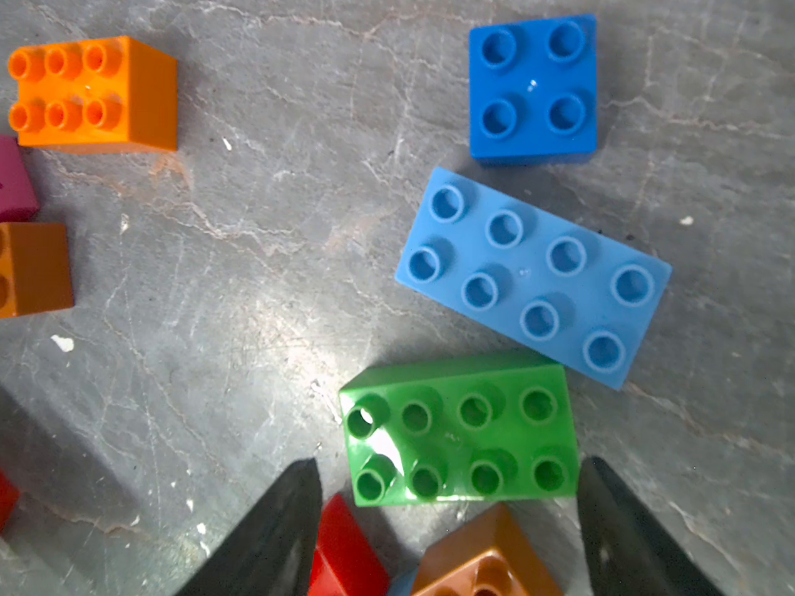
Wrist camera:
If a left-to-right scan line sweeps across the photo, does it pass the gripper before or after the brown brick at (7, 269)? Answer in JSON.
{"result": "after"}
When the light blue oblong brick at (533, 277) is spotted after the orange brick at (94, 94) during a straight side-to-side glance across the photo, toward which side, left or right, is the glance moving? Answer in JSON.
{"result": "right"}
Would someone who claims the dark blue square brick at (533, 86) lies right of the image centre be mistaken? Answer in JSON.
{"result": "no"}
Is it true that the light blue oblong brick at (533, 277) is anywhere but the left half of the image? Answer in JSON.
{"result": "yes"}
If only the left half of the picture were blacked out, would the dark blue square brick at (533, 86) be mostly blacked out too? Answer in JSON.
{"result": "no"}
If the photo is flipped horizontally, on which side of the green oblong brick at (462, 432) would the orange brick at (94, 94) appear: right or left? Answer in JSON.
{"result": "right"}
